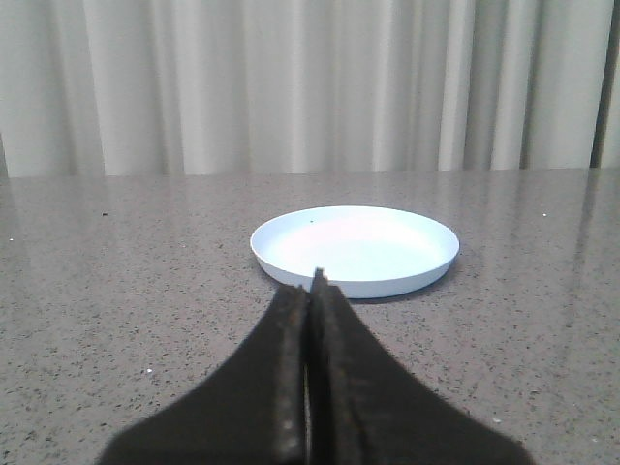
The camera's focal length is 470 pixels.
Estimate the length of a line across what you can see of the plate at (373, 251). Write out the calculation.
Real size ≈ 17.4 cm
Edges: (254, 251), (456, 251)
Apparent size = 456 − 254 = 202 px
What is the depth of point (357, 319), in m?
0.10
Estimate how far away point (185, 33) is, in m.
0.70
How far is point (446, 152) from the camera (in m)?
0.78
